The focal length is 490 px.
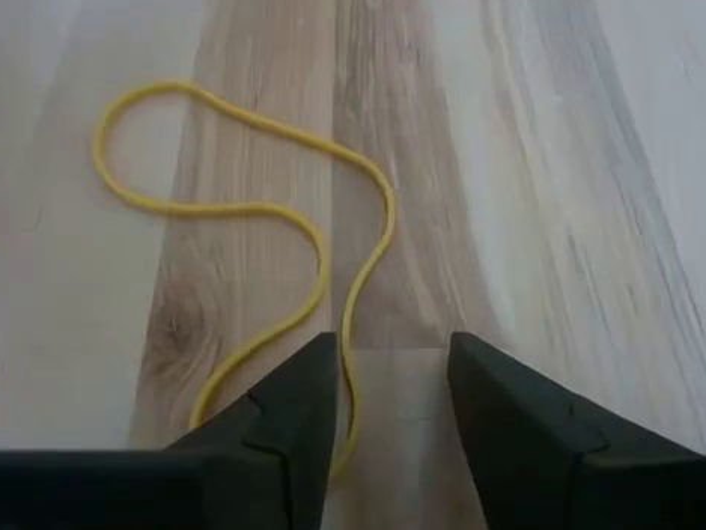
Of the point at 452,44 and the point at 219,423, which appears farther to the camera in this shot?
the point at 452,44

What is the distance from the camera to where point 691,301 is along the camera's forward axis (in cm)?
10.0

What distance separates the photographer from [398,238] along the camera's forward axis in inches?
4.24

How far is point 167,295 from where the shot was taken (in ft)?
0.338

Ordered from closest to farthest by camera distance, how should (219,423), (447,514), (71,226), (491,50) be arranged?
1. (219,423)
2. (447,514)
3. (71,226)
4. (491,50)

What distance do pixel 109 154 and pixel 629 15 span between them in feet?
0.464

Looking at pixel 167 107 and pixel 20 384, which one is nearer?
pixel 20 384

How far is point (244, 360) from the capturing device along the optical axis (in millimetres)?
98

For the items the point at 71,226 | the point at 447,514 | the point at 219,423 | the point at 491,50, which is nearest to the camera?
the point at 219,423

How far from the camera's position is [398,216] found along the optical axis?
0.110 m

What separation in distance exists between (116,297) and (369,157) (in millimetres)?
64

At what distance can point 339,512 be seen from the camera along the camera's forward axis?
8.7 cm

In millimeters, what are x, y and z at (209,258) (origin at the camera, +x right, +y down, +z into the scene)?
(-31, -1, 106)

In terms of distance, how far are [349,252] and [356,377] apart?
2.7 centimetres

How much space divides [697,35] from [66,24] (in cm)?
17.1

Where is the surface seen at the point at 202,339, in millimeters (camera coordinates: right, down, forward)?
(-31, 15, 99)

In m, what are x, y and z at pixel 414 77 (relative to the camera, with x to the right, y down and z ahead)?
(0.016, -0.048, 0.126)

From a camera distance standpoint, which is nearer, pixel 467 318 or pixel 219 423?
pixel 219 423

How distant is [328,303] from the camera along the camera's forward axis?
0.102m

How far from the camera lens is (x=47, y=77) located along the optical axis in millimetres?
125

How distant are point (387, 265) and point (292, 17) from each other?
0.254ft

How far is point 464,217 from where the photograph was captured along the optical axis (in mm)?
109

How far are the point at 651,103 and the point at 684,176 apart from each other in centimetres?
2.2
